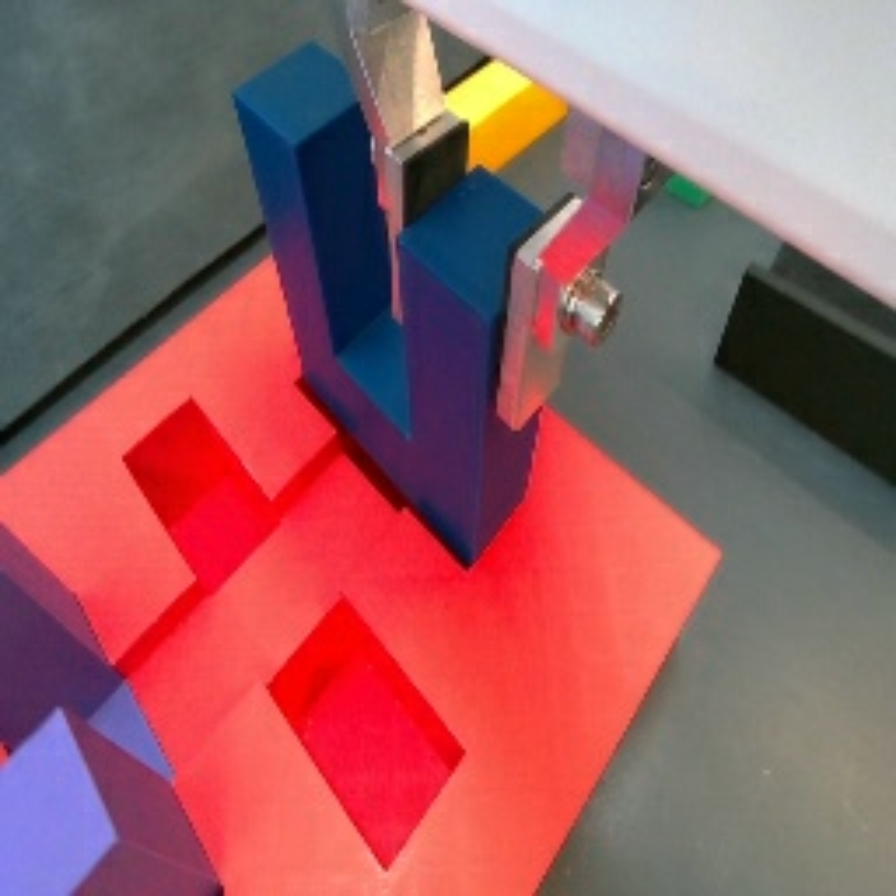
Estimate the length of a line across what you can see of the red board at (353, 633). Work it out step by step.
True size ≈ 23.8 cm
Opposite edges: (33, 455), (599, 770)
Apparent size = √((599 − 33)² + (770 − 455)²) = 648 px
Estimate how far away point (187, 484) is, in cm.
25.7
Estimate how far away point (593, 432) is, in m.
0.283
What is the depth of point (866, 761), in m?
0.204
